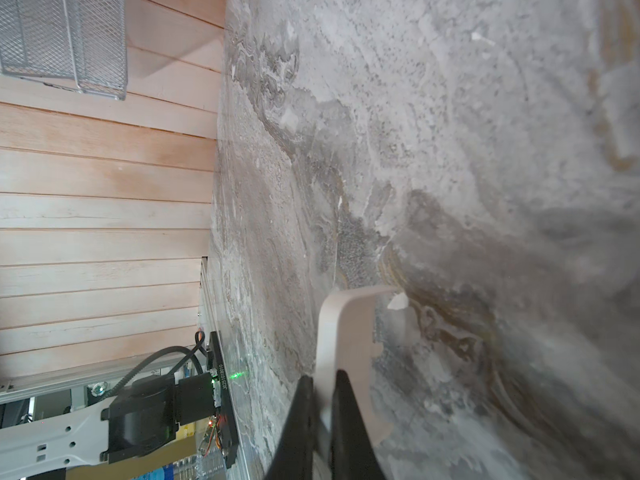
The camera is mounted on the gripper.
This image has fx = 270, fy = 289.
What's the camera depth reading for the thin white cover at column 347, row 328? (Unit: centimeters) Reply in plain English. Measured from the camera, the thin white cover at column 347, row 328 is 8.5 cm away.
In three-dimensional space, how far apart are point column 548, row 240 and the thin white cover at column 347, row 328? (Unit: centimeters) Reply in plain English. The actual distance between point column 548, row 240 and the thin white cover at column 347, row 328 is close to 6.0 cm.
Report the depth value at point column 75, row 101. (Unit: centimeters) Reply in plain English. From where the picture was taken, point column 75, row 101 is about 44.2 cm away.
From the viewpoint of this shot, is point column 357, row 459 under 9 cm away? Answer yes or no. Yes
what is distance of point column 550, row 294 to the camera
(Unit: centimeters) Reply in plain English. Point column 550, row 294 has a depth from the camera of 7.1 cm.
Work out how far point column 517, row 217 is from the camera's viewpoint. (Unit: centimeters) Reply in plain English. Seen from the camera, point column 517, row 217 lies at a depth of 7.7 cm.
